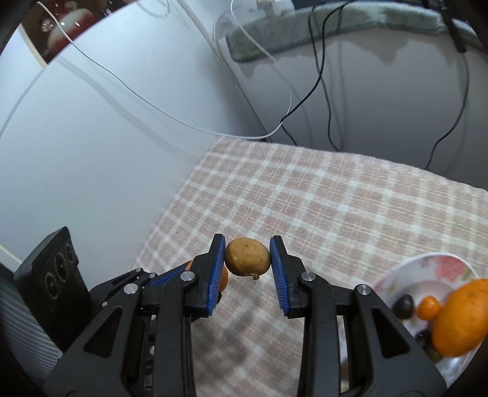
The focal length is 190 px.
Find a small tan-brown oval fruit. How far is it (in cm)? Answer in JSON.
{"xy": [248, 257], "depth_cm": 10.7}
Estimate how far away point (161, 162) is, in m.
0.348
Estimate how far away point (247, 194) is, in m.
0.288
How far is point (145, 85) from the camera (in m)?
0.275
